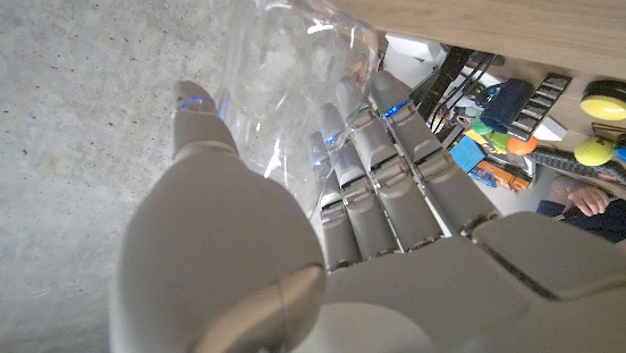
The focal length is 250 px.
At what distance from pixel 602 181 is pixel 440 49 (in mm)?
689

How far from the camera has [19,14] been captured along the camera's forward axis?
0.567m

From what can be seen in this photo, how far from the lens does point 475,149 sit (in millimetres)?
1553

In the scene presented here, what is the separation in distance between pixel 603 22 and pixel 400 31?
0.382 metres

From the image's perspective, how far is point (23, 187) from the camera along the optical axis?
68.8 cm

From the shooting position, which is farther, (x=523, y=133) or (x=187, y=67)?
(x=187, y=67)

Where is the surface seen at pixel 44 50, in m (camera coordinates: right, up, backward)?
(-0.621, 0.266, -0.609)

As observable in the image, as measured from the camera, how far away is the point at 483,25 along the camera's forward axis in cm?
44.5

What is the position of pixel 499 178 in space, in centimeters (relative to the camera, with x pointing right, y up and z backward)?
(127.2, -1.7, -168.9)

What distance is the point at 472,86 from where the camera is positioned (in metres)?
0.702

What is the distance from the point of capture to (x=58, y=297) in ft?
2.821

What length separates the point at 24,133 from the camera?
2.118 feet

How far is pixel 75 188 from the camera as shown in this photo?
0.754 metres

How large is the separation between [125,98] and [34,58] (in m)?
0.175

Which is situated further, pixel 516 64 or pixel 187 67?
pixel 187 67

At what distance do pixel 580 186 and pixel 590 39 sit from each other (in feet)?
2.753

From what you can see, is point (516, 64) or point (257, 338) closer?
point (257, 338)
